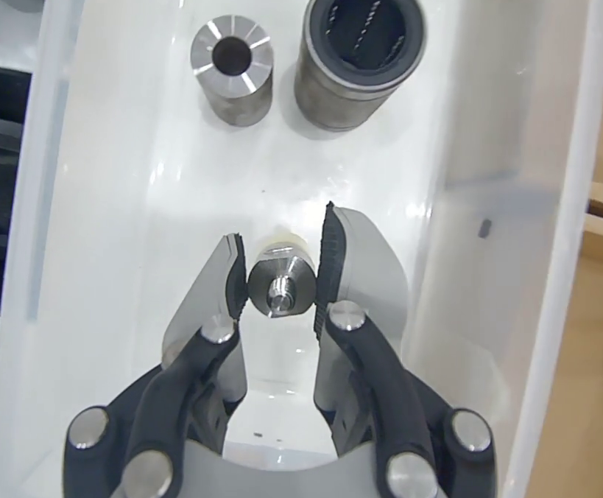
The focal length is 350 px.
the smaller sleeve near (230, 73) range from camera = 164 millimeters
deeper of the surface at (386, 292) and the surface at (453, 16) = the surface at (453, 16)
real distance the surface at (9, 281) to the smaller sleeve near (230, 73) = 125 millimeters
